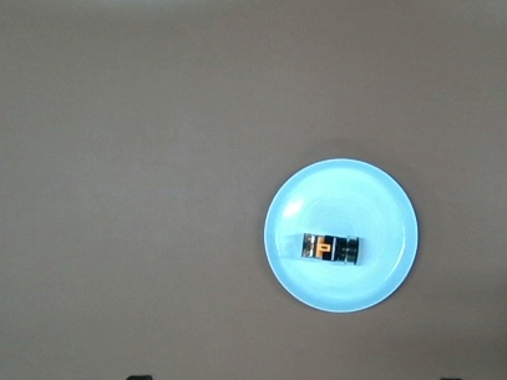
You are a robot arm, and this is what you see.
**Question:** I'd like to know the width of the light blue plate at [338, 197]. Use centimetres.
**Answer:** 18.8cm

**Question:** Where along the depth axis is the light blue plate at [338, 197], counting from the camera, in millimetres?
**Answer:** 601mm

